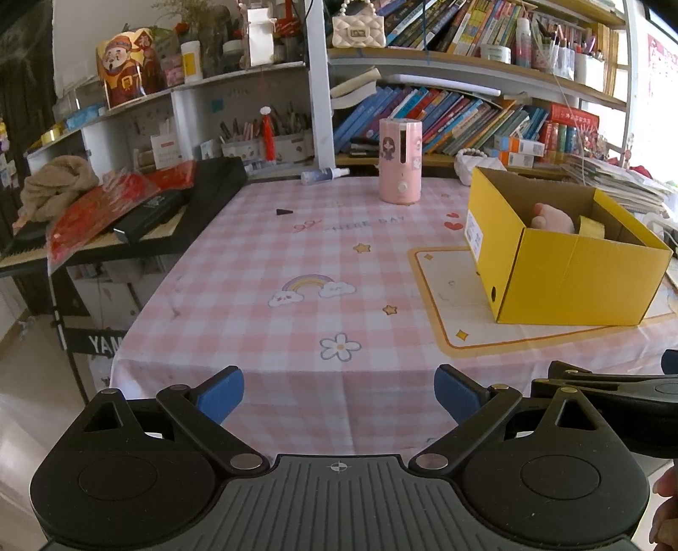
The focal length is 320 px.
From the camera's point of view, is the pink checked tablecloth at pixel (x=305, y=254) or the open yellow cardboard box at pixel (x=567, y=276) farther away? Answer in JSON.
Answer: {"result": "pink checked tablecloth"}
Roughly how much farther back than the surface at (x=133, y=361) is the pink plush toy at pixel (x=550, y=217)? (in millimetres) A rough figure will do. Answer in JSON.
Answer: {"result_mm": 81}
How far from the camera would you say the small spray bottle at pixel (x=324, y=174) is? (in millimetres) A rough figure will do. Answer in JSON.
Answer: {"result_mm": 715}
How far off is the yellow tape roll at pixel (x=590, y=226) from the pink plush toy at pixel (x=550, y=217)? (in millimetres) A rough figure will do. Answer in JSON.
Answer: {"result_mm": 66}
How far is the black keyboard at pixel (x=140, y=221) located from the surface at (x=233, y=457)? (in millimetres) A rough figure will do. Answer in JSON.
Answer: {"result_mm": 622}
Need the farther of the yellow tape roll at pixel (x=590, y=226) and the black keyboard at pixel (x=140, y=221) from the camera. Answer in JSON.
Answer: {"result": "black keyboard"}
